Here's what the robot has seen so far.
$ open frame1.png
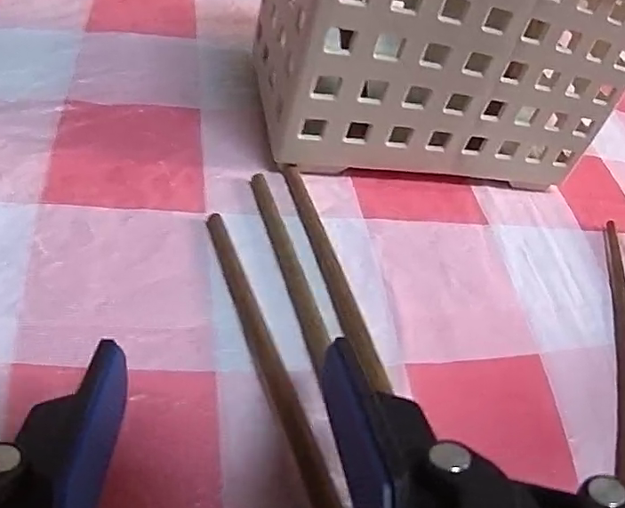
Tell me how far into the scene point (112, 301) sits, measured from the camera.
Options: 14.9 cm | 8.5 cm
14.9 cm
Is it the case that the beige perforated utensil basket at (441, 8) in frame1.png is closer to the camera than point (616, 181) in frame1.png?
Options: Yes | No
Yes
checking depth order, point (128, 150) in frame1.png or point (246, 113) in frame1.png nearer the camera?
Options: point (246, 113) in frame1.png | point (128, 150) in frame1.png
point (128, 150) in frame1.png
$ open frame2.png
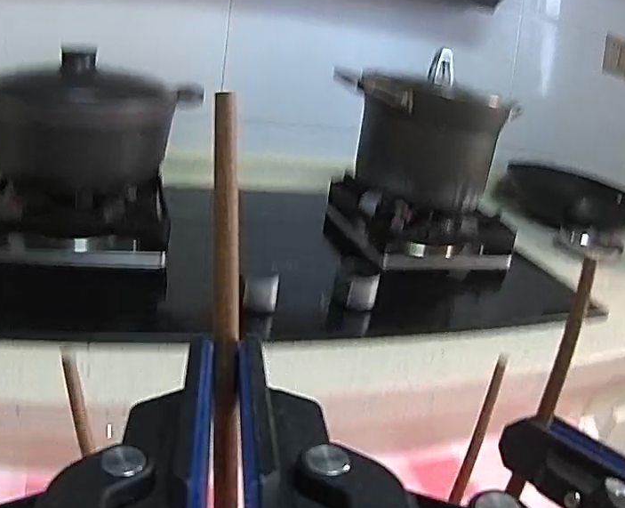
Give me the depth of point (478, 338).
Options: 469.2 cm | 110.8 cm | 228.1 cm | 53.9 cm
53.9 cm
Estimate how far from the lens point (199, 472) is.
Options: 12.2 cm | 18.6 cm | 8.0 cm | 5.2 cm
8.0 cm
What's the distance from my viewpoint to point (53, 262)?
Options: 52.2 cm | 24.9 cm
52.2 cm
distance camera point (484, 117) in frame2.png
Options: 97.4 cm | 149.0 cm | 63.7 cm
63.7 cm
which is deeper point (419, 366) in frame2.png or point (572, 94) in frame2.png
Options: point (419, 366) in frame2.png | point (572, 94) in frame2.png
point (572, 94) in frame2.png
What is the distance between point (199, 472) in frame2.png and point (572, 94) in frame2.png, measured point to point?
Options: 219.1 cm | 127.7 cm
127.7 cm
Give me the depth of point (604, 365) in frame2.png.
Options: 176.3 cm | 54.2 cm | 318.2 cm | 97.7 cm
54.2 cm
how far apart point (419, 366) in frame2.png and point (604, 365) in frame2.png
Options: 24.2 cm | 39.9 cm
24.2 cm
